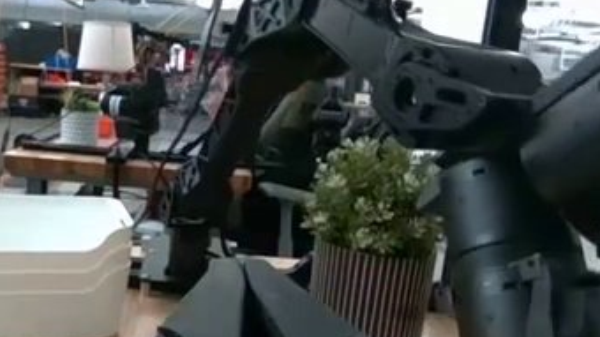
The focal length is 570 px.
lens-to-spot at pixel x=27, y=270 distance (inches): 20.2
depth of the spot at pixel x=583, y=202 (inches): 10.8
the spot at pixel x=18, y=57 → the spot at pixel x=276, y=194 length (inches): 191.6
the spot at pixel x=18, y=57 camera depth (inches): 189.2
